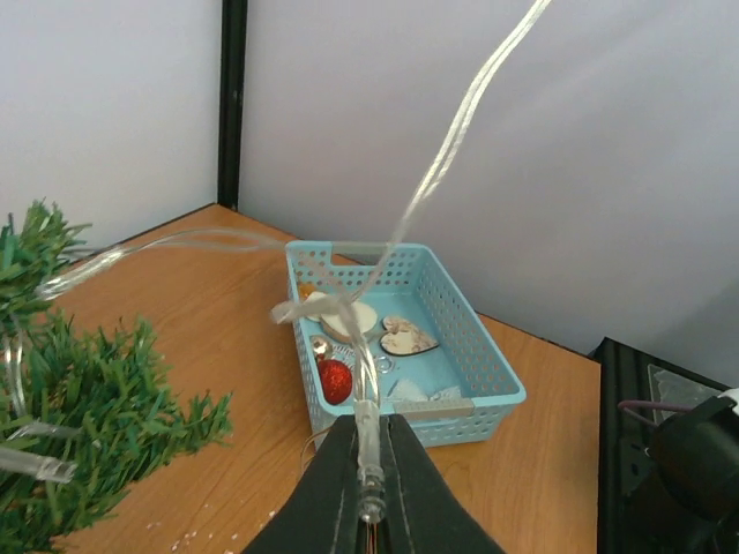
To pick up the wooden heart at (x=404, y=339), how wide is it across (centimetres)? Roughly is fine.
7 centimetres
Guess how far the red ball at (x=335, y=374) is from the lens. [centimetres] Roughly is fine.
47 centimetres
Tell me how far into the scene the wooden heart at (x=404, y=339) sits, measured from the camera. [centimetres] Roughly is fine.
60 centimetres
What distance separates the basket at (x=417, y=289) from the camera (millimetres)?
675 millimetres
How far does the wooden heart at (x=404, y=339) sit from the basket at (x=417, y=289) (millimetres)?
105 millimetres
